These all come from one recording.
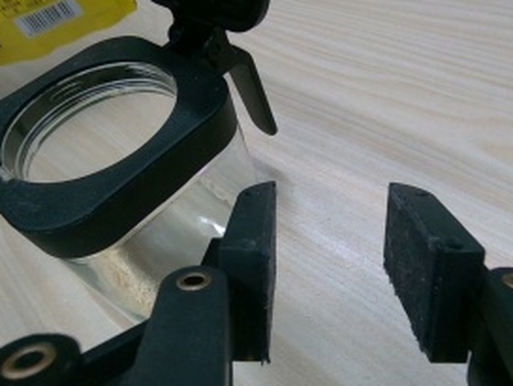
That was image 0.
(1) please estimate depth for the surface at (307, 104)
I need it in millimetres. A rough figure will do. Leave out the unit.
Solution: 241
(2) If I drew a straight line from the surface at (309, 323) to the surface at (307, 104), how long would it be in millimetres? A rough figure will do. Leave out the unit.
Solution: 132
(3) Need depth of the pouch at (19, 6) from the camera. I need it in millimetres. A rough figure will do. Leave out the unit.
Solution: 231
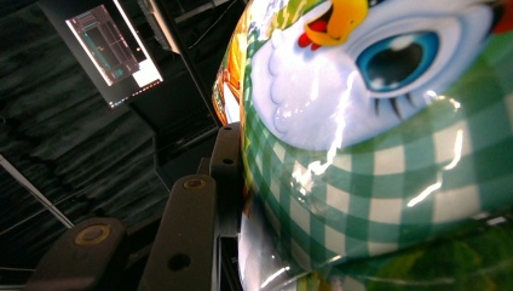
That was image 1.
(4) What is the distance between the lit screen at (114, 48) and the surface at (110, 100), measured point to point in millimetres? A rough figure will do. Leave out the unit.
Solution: 296
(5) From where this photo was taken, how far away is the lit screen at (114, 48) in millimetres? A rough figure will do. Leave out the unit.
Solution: 1488
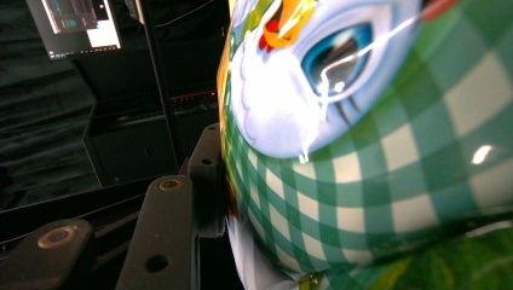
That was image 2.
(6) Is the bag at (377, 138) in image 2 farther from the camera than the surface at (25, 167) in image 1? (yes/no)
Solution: No
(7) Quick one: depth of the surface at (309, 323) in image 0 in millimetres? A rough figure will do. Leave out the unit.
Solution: 161
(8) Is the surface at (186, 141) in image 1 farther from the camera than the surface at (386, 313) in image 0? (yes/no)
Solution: Yes
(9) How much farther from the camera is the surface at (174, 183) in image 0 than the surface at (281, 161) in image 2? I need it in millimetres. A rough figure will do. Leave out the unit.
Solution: 54
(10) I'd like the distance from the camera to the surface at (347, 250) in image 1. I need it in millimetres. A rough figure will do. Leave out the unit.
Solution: 64
